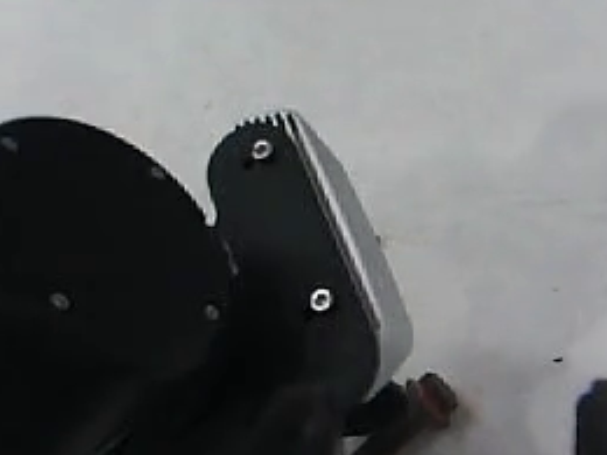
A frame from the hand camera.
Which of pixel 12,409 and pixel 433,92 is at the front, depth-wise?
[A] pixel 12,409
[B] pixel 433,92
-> A
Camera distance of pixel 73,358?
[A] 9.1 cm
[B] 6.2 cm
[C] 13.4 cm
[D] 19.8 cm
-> D
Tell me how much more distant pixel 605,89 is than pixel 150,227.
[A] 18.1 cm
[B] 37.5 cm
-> A
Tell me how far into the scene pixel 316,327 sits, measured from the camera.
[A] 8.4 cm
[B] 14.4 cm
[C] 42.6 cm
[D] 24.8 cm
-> D
